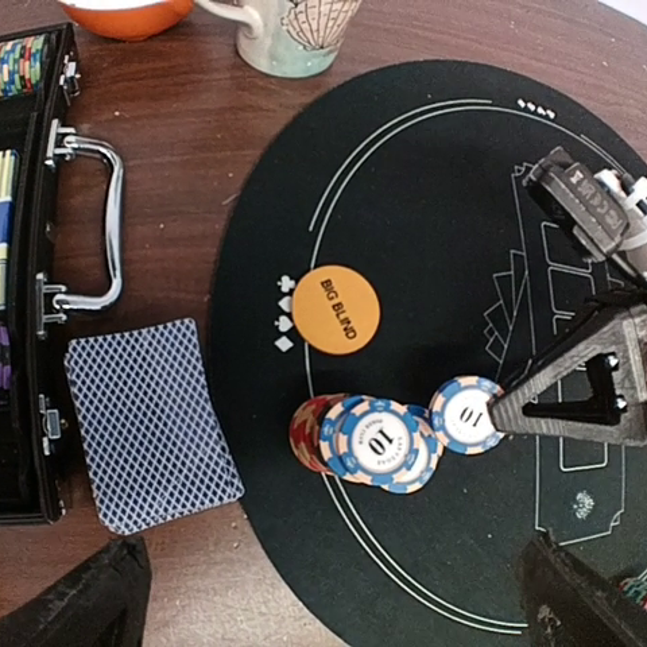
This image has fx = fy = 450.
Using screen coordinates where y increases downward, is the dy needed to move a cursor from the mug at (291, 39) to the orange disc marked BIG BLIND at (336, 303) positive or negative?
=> positive
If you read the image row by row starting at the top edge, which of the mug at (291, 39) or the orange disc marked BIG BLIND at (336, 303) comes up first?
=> the mug
